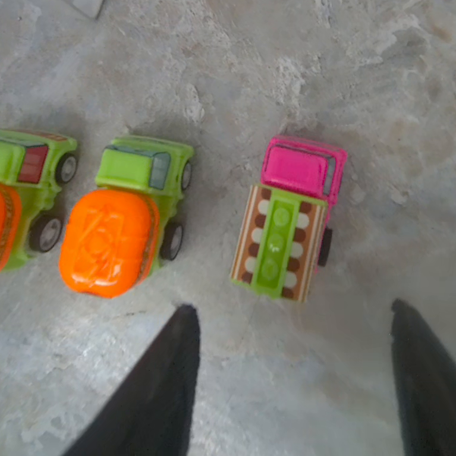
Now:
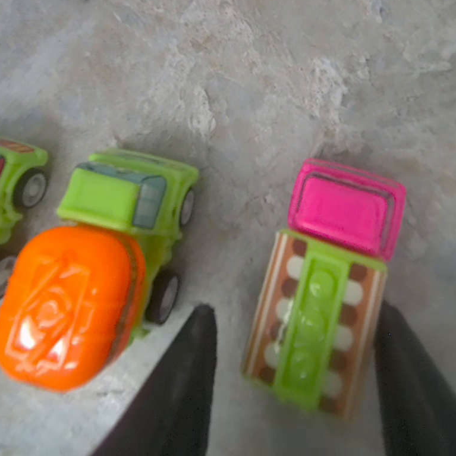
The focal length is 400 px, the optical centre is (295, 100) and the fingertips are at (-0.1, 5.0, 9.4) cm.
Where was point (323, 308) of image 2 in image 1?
[283, 232]
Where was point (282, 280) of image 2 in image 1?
[255, 216]
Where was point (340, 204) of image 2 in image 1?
[294, 163]
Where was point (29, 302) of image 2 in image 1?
[83, 239]
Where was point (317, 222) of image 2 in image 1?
[278, 176]
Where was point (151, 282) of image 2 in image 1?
[163, 228]
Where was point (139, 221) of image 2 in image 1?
[153, 184]
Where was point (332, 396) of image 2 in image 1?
[290, 287]
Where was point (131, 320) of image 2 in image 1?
[152, 251]
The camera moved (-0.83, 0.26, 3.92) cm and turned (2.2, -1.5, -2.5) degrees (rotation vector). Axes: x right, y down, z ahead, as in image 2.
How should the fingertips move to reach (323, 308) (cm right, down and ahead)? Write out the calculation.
Same point in image 1: (283, 232)
Lens distortion: small
With the camera's turn undone = (283, 232) rotated by (-2.2, 1.5, 2.5) degrees = (287, 249)
Disparity in y = 249 − 308 = -59 px
Pixels from centre = 249 − 100 = 149 px
Depth = (focal length × move down − pixels from centre × move ahead) / disparity = (400 × 0.26 − 149 × 3.92) / (-59) = (104 − 584.08) / (-59) = -480.08 / (-59) = 8.1 cm
Right of the camera ≈ 0.6 cm
Down from the camera ≈ 4.0 cm
Offset = (right, down, depth) − fingertips = (0.6, 4.0, 8.1) − (-0.1, 5.0, 9.4) = (0.7, -1.0, -1.3) cm
Would the fingertips close on that exact spot? maybe
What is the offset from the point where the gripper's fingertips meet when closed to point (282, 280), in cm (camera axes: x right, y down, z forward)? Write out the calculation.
Same point in image 1: (255, 216)
Lens distortion: small
With the camera's turn undone = (255, 216) rotated by (-2.2, 1.5, 2.5) degrees = (260, 231)
Disparity in y = 231 − 280 = -49 px
Pixels from centre = 231 − 100 = 131 px
Depth = (focal length × move down − pixels from centre × move ahead) / disparity = (400 × 0.26 − 131 × 3.92) / (-49) = (104 − 513.52) / (-49) = -409.52 / (-49) = 8.4 cm
Right of the camera ≈ -0.3 cm
Down from the camera ≈ 3.5 cm
Offset = (right, down, depth) − fingertips = (-0.3, 3.5, 8.4) − (-0.1, 5.0, 9.4) = (-0.2, -1.5, -1.0) cm
Would the fingertips close on that exact spot? no
